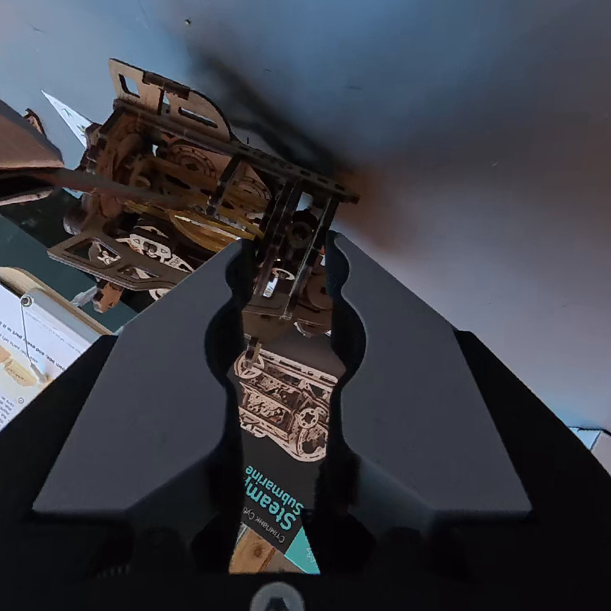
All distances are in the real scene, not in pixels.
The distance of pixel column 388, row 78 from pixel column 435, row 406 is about 7.7cm.
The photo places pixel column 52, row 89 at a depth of 28.1cm.
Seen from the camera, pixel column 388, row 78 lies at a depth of 11.0cm.
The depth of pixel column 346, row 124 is 13.5cm.
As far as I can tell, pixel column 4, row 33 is 24.4cm from the camera.
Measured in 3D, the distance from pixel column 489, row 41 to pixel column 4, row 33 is 27.0cm.
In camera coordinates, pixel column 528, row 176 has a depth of 11.2cm.
